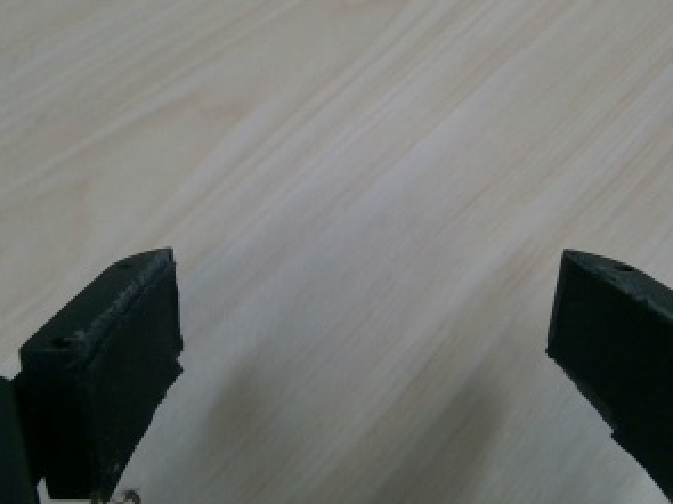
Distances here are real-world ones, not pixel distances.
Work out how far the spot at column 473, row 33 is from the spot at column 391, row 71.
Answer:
approx. 3.5 centimeters
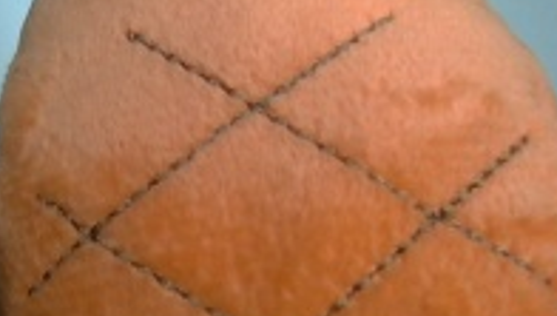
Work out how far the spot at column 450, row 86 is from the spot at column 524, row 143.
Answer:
approx. 1.0 centimeters
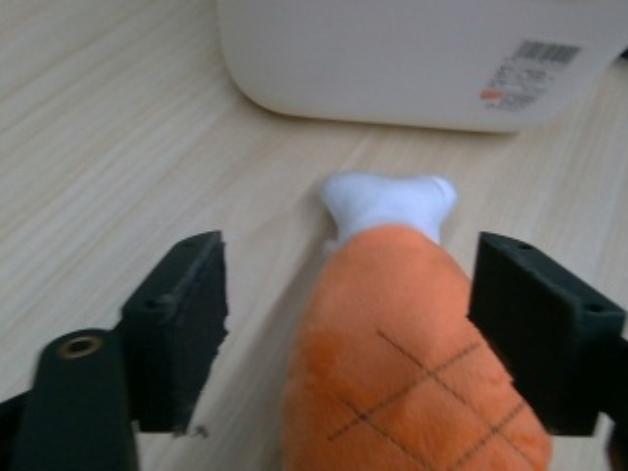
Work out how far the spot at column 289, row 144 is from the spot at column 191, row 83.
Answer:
approx. 5.8 centimeters
